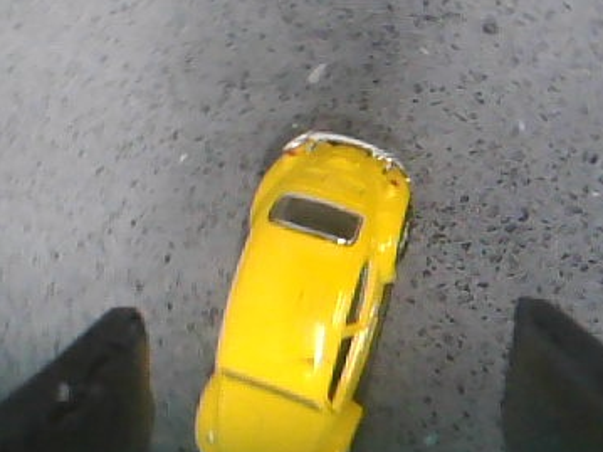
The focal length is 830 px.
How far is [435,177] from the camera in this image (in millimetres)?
248

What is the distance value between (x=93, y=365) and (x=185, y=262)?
178 millimetres

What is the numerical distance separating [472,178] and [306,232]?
0.06 m

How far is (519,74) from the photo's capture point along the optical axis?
0.787 feet

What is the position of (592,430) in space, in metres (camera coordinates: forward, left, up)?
(0.086, -0.030, -0.021)

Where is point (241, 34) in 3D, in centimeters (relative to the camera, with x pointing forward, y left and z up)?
(26.3, 1.9, 6.1)

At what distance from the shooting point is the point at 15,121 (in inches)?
11.28

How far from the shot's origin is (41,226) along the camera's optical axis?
286 millimetres

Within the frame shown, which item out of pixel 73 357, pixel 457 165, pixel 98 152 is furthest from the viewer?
pixel 98 152

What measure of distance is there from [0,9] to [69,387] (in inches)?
9.09

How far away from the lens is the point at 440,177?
9.76 inches

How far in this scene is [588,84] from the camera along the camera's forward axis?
0.770 feet

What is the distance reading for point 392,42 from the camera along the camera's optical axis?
0.818ft

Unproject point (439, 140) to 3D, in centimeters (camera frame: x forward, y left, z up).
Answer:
(24.7, -4.2, 2.6)

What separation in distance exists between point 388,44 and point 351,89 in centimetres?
1.8

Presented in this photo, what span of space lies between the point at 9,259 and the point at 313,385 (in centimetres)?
12.6

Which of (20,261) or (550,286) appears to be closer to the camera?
(550,286)

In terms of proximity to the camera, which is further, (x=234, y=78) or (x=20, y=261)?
(x=20, y=261)

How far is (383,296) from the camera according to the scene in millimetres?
247

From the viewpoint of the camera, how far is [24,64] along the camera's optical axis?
0.934 feet

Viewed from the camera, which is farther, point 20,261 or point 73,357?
point 20,261

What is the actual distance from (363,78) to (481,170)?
0.05 metres

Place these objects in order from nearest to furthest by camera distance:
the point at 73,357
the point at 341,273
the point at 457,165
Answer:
the point at 73,357 < the point at 341,273 < the point at 457,165
